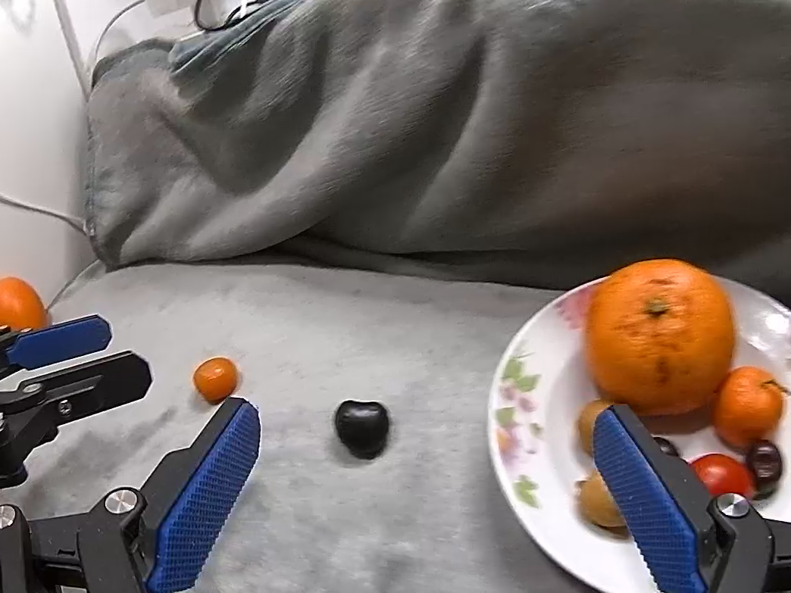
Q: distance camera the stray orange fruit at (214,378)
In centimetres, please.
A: Roughly 25.2 centimetres.
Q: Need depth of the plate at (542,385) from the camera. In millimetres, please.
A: Roughly 211 millimetres.
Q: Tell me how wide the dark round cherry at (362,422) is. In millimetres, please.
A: Roughly 26 millimetres.
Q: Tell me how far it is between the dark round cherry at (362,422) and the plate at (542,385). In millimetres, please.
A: Roughly 87 millimetres.
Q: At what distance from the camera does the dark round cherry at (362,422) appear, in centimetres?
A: Roughly 21.3 centimetres.
